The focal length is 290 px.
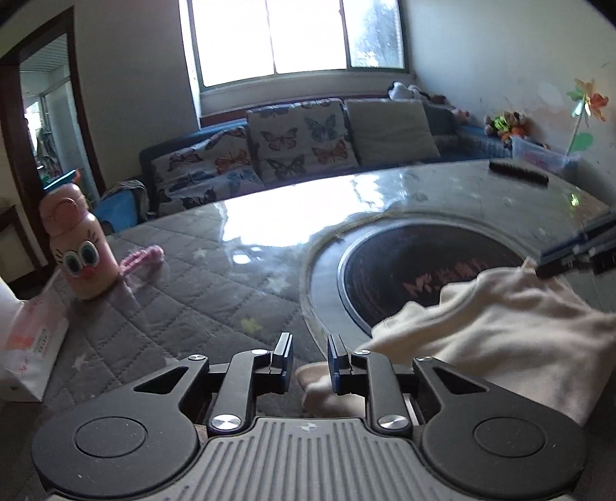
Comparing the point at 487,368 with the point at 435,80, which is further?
the point at 435,80

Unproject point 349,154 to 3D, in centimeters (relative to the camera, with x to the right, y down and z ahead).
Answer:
(24.5, -74.3, 172.1)

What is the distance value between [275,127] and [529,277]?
1.651 meters

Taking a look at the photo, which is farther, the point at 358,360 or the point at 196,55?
the point at 196,55

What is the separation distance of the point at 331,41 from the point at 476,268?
281.3 cm

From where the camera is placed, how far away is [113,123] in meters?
1.374

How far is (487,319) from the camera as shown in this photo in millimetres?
202

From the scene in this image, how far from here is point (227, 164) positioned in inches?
60.83

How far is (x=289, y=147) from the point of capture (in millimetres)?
1612

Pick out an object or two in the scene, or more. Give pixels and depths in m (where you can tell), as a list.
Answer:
- pink cartoon bottle (83, 251): 0.273 m
- tissue pack (29, 343)
- cream-coloured garment (497, 332): 0.186 m
- pink strap (144, 258): 0.345 m
- table (185, 289): 0.309 m
- dark remote (518, 172): 0.542 m

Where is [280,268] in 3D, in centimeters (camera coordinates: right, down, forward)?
(-3.5, -0.2, 32.6)

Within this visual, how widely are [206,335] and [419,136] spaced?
2003 millimetres

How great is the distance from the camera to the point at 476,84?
161.7 centimetres

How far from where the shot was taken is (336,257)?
13.33 inches

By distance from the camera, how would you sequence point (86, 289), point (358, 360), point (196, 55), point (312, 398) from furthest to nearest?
point (196, 55) → point (86, 289) → point (312, 398) → point (358, 360)

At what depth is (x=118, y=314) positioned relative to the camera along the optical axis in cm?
27.9

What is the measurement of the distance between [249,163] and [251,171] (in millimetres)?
63

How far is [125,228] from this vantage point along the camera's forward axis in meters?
1.185
